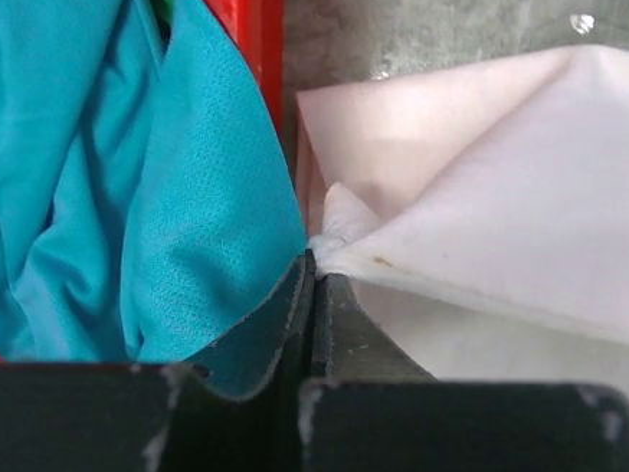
Prompt: Please report the distance between the lens and the spot at (449, 48).
Response: 19.1 cm

Prompt: What's the depth of the spot at (43, 210) in this frame?
Response: 21.3 cm

Prompt: What is the distance between the camera and the spot at (141, 277)?
Response: 15.4 cm

Prompt: How far off is the spot at (397, 376) from whoever took this picture?
Response: 7.7 cm

Prompt: If I drew a straight line from the spot at (331, 39) to the spot at (397, 376), how long would it be?
Response: 15.5 cm

Prompt: Depth reading at the spot at (372, 209)?
Response: 20.3 cm

Prompt: What's the camera depth reading for the spot at (331, 39)?
Response: 20.3 cm

Prompt: what depth is the spot at (537, 340) at
Response: 20.0 cm

